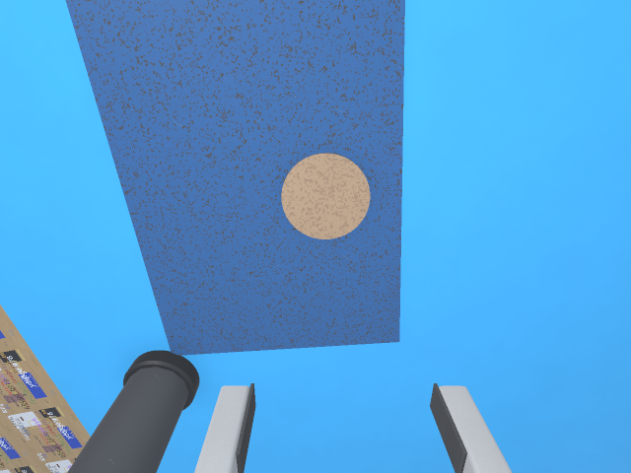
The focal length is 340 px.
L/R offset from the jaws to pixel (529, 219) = Right 22.0 cm
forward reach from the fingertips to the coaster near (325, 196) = 24.1 cm
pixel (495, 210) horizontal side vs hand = Right
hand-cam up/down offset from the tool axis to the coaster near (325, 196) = Up 1.4 cm
